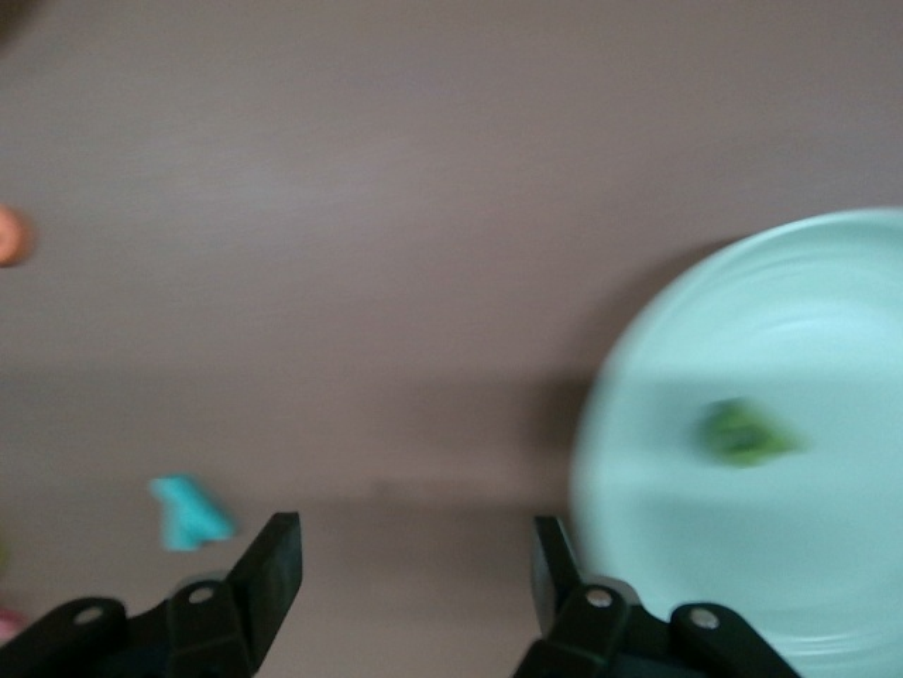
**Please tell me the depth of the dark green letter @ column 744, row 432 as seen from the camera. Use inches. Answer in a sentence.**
The dark green letter @ column 744, row 432 appears at a camera distance of 8.7 in.

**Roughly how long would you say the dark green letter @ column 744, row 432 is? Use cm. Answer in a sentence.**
At full length, the dark green letter @ column 744, row 432 measures close to 3.3 cm.

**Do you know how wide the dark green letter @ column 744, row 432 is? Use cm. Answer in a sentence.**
Edge to edge, the dark green letter @ column 744, row 432 spans 2.3 cm.

